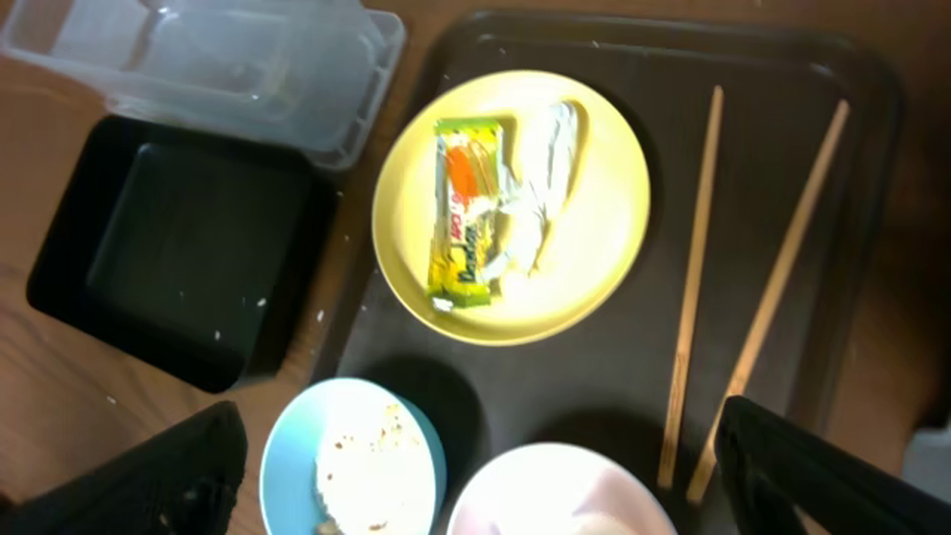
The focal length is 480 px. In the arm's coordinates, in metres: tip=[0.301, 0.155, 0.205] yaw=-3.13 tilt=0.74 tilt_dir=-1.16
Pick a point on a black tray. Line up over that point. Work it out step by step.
Black tray: at (572, 387)
Going straight down, the gripper lands at: (589, 405)
Offset right in the image ≈ -0.010 m
Offset up in the image ≈ 0.010 m
Image right, in the arm's axes = (cos(yaw), sin(yaw)) = (cos(-3.13), sin(-3.13)) = (-1.000, -0.012)
Image up, in the arm's axes = (-sin(yaw), cos(yaw)) = (0.012, -1.000)
Move = offset right × image right + offset up × image up = -0.010 × (-1.000, -0.012) + 0.010 × (0.012, -1.000) = (0.010, -0.010) m
Target = tip + move = (0.301, 0.155) + (0.010, -0.010) = (0.311, 0.145) m
Length of the move = √(0.010² + (-0.010)²) = 0.014 m
Lined up already (within 0.02 m)? 0.014 < 0.02, so yes
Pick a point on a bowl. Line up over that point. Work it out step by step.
Bowl: at (342, 403)
Going straight down, the gripper lands at: (589, 405)
Offset right in the image ≈ -0.156 m
Offset up in the image ≈ -0.001 m
Image right, in the arm's axes = (cos(yaw), sin(yaw)) = (cos(-3.13), sin(-3.13)) = (-1.000, -0.012)
Image up, in the arm's axes = (-sin(yaw), cos(yaw)) = (0.012, -1.000)
Move = offset right × image right + offset up × image up = -0.156 × (-1.000, -0.012) + (-0.001) × (0.012, -1.000) = (0.156, 0.003) m
Target = tip + move = (0.301, 0.155) + (0.156, 0.003) = (0.457, 0.158) m
Length of the move = √(0.156² + 0.003²) = 0.156 m
Lined up already (within 0.02 m)? 0.156 ≥ 0.02, so no
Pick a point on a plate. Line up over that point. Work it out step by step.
Plate: at (596, 232)
Going straight down, the gripper lands at: (589, 405)
Offset right in the image ≈ 0.009 m
Offset up in the image ≈ 0.105 m
Image right, in the arm's axes = (cos(yaw), sin(yaw)) = (cos(-3.13), sin(-3.13)) = (-1.000, -0.012)
Image up, in the arm's axes = (-sin(yaw), cos(yaw)) = (0.012, -1.000)
Move = offset right × image right + offset up × image up = 0.009 × (-1.000, -0.012) + 0.105 × (0.012, -1.000) = (-0.008, -0.105) m
Target = tip + move = (0.301, 0.155) + (-0.008, -0.105) = (0.293, 0.050) m
Length of the move = √((-0.008)² + (-0.105)²) = 0.105 m
Lined up already (within 0.02 m)? 0.105 ≥ 0.02, so no
